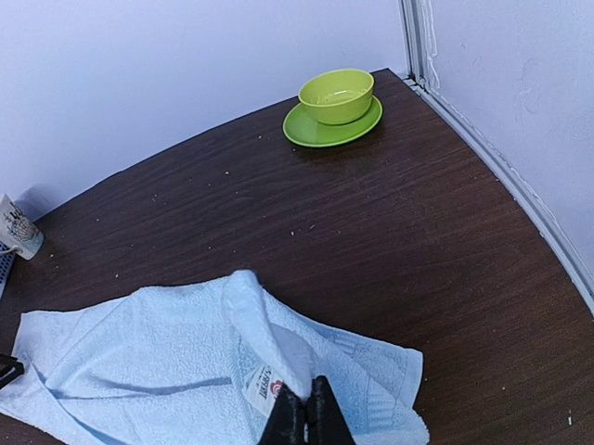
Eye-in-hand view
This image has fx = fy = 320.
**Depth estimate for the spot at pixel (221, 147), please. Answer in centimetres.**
52 centimeters

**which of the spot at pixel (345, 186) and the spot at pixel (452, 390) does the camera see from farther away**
the spot at pixel (345, 186)

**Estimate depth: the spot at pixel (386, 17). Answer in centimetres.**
47 centimeters

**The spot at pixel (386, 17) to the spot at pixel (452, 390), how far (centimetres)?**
56 centimeters

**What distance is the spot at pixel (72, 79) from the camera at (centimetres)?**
43 centimeters

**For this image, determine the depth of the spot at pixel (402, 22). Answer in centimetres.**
47 centimeters

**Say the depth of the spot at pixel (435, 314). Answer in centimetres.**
25 centimeters

